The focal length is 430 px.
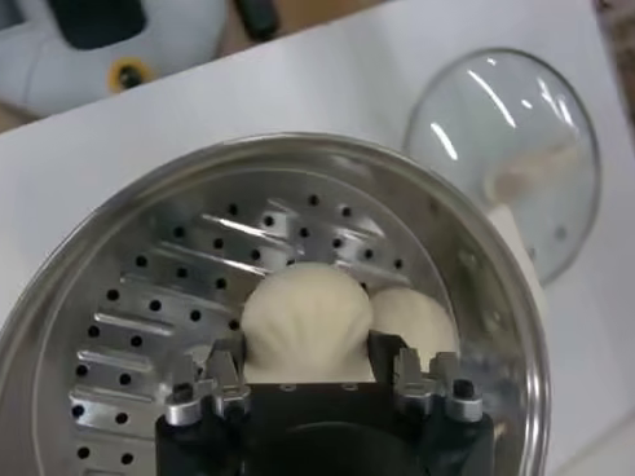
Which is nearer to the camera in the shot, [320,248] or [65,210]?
[320,248]

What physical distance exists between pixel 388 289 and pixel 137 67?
0.790 m

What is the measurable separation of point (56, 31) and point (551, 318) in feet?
3.186

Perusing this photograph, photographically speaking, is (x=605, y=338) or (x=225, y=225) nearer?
(x=225, y=225)

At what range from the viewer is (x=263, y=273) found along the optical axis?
275mm

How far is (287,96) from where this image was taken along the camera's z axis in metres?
0.439

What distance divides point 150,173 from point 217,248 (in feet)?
0.290

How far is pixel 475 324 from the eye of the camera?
303mm

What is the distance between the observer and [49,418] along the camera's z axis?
0.223 metres

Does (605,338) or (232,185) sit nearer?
(232,185)

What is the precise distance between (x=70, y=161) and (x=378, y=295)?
0.288 metres

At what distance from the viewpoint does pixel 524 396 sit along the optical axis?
10.63 inches

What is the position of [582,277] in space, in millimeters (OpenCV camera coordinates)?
(342, 51, 570)

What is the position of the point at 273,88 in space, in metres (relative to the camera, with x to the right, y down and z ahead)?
(-0.045, -0.152, 0.433)

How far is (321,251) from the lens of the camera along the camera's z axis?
29.0cm

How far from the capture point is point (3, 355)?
0.166m

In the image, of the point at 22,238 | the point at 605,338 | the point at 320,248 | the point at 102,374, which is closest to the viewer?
the point at 102,374

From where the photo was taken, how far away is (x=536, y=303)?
0.872 feet

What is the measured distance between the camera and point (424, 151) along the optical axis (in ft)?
1.613

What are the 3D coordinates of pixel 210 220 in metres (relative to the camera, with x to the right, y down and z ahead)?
(-0.067, -0.011, 0.263)

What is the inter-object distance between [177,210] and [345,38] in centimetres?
30.9

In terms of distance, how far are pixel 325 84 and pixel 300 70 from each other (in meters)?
0.030

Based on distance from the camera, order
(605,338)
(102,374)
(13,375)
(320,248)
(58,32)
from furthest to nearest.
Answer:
(58,32)
(605,338)
(320,248)
(102,374)
(13,375)
